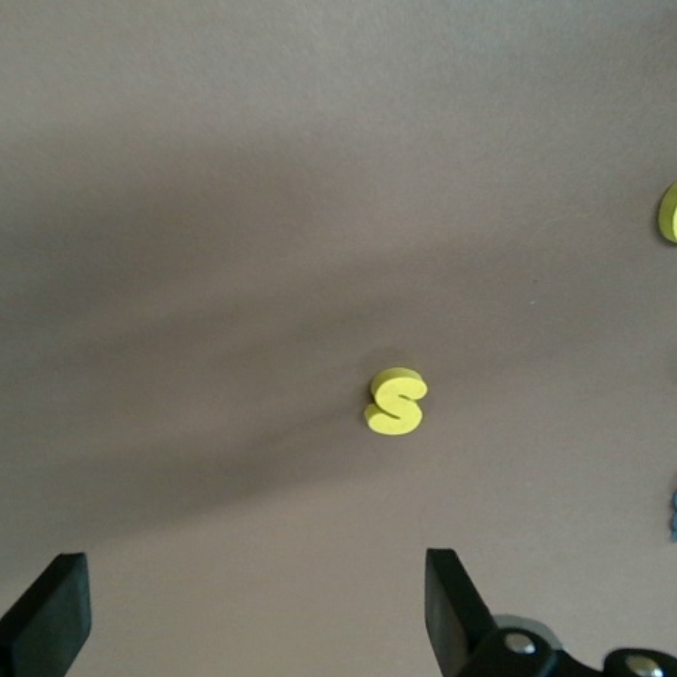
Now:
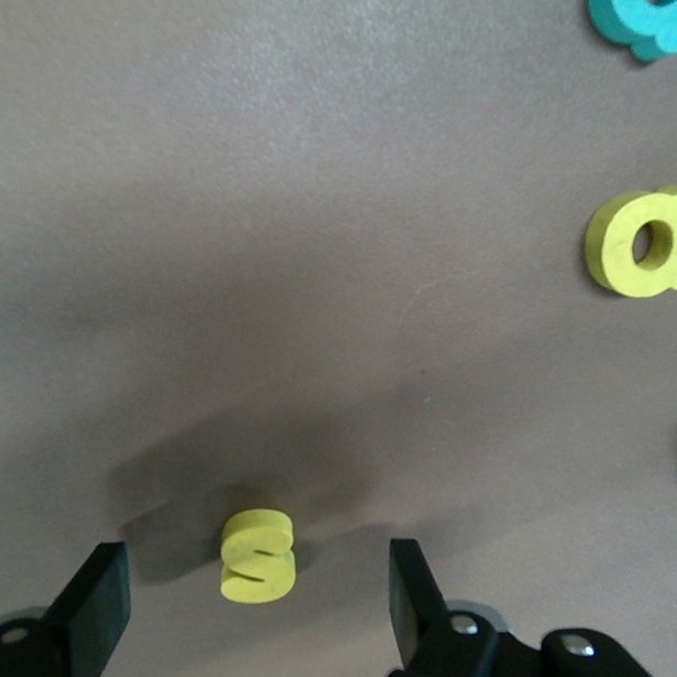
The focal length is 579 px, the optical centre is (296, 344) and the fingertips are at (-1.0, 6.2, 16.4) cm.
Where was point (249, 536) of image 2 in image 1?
[397, 383]
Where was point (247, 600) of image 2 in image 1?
[385, 432]
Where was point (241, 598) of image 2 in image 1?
[381, 430]
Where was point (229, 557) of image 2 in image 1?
[380, 397]
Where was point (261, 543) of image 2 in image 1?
[404, 390]
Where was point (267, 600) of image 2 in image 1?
[398, 433]
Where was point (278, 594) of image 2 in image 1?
[407, 429]
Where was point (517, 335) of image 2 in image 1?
[601, 264]
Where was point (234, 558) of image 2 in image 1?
[383, 399]
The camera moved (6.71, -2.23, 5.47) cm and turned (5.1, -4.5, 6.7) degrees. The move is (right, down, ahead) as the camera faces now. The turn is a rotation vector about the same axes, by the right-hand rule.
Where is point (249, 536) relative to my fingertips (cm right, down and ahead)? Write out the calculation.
Match in image 1: (397, 383)
Lens distortion: small
Without the rotation = (397, 383) rotated by (-5.1, 4.5, -6.7) degrees = (453, 421)
Shift in x = 453 - 249 = 204 px
Pixels from centre = 453 - 296 = 157 px
Depth = (focal length * move right - pixels from centre * move ahead) / shift = (579 * 6.71 - 157 * 5.47) / 204 = (3885.09 - 858.79) / 204 = 3026.3 / 204 = 14.8 cm
Right of the camera = (x - centre x) * depth / focal length = (249 - 296) * 14.8 / 579 = -1.2 cm
Down from the camera = (y - centre y) * depth / focal length = (536 - 344) * 14.8 / 579 = 4.9 cm
Offset = (right, down, depth) - fingertips = (-1.2, 4.9, 14.8) - (-1.0, 6.2, 16.4) = (-0.2, -1.3, -1.6) cm
Between the fingers? maybe
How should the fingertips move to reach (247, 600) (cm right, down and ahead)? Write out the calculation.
Match in image 1: (385, 432)
Lens distortion: small
Without the rotation = (385, 432) rotated by (-5.1, 4.5, -6.7) degrees = (447, 473)
Shift in x = 447 - 247 = 200 px
Pixels from centre = 447 - 296 = 151 px
Depth = (focal length * move right - pixels from centre * move ahead) / shift = (579 * 6.71 - 151 * 5.47) / 200 = (3885.09 - 825.97) / 200 = 3059.12 / 200 = 15.3 cm
Right of the camera = (x - centre x) * depth / focal length = (247 - 296) * 15.3 / 579 = -1.3 cm
Down from the camera = (y - centre y) * depth / focal length = (600 - 344) * 15.3 / 579 = 6.8 cm
Offset = (right, down, depth) - fingertips = (-1.3, 6.8, 15.3) - (-1.0, 6.2, 16.4) = (-0.3, 0.6, -1.1) cm
Between the fingers? yes
